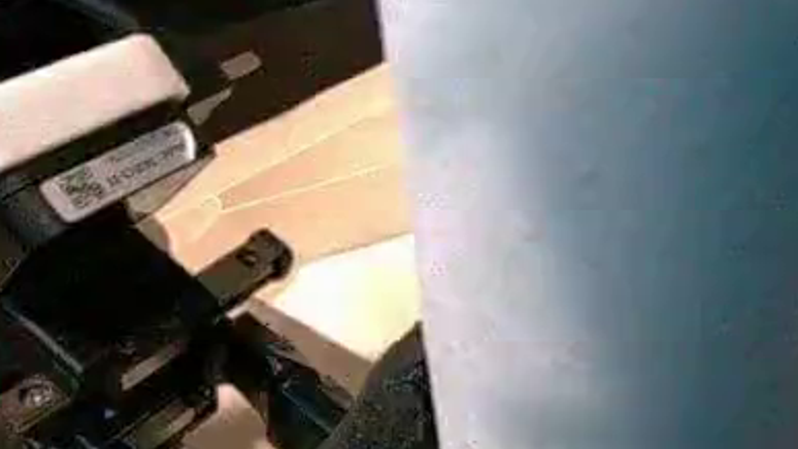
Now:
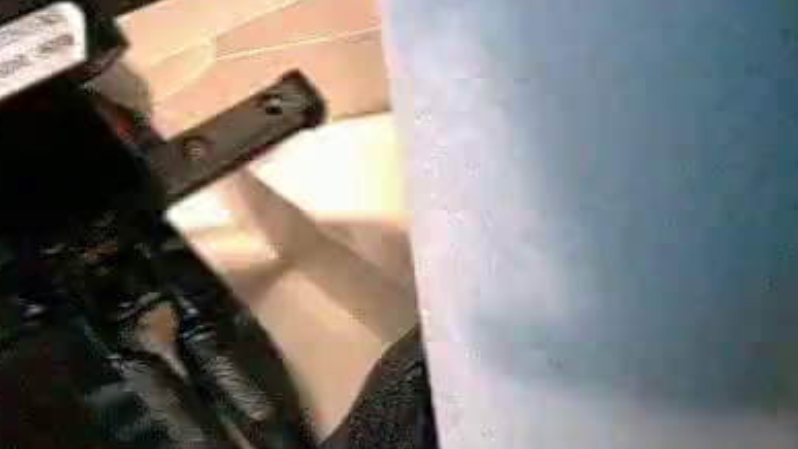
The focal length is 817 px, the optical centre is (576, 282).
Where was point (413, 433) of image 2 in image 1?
on the gripper
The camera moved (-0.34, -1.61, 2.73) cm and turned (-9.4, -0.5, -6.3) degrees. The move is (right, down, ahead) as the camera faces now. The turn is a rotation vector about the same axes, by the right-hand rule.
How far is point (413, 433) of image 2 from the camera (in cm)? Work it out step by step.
Match in image 1: it moves with the camera, so can't triangulate
Depth ≈ 7.9 cm
